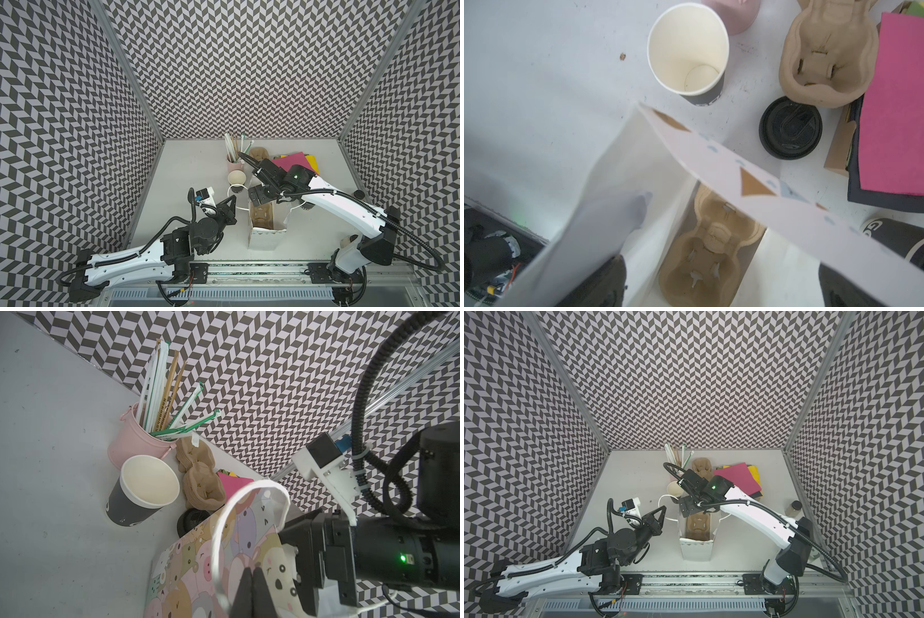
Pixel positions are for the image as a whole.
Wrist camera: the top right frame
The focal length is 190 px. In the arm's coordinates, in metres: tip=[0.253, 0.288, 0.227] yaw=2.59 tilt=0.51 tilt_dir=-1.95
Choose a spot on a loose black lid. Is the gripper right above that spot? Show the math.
Loose black lid: at (790, 128)
Spot straight below the gripper: (726, 196)
Gap right in the image ≈ 0.093 m
Gap up in the image ≈ 0.096 m
Image right, in the arm's axes = (cos(yaw), sin(yaw)) = (cos(2.59), sin(2.59)) = (-0.852, 0.524)
Image up, in the arm's axes = (-sin(yaw), cos(yaw)) = (-0.524, -0.852)
Move = gap right * image right + gap up * image up = 0.093 * (-0.852, 0.524) + 0.096 * (-0.524, -0.852) = (-0.130, -0.033) m
Target = tip + move = (0.253, 0.288) + (-0.130, -0.033) = (0.123, 0.255) m
Distance to move = sqrt((-0.130)^2 + (-0.033)^2) = 0.134 m
Lined up (within 0.02 m)? 0.134 >= 0.02, so no
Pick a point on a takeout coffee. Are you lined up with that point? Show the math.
Takeout coffee: at (903, 236)
Spot straight below the gripper: (726, 196)
Gap right in the image ≈ 0.208 m
Gap up in the image ≈ -0.032 m
Image right, in the arm's axes = (cos(yaw), sin(yaw)) = (cos(2.59), sin(2.59)) = (-0.852, 0.524)
Image up, in the arm's axes = (-sin(yaw), cos(yaw)) = (-0.524, -0.852)
Move = gap right * image right + gap up * image up = 0.208 * (-0.852, 0.524) + (-0.032) * (-0.524, -0.852) = (-0.160, 0.136) m
Target = tip + move = (0.253, 0.288) + (-0.160, 0.136) = (0.093, 0.424) m
Distance to move = sqrt((-0.160)^2 + 0.136^2) = 0.210 m
Lined up (within 0.02 m)? 0.210 >= 0.02, so no
